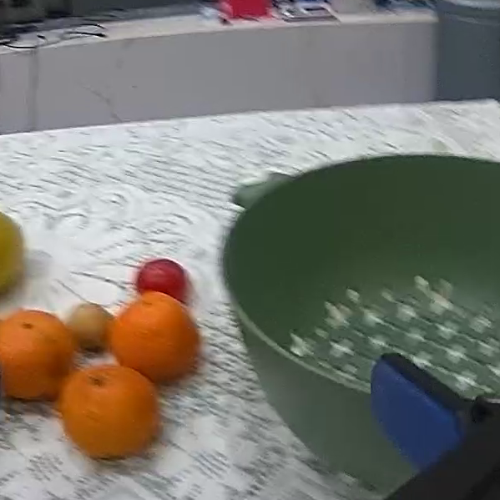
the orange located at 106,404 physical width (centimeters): 4.3
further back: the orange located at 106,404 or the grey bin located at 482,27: grey bin
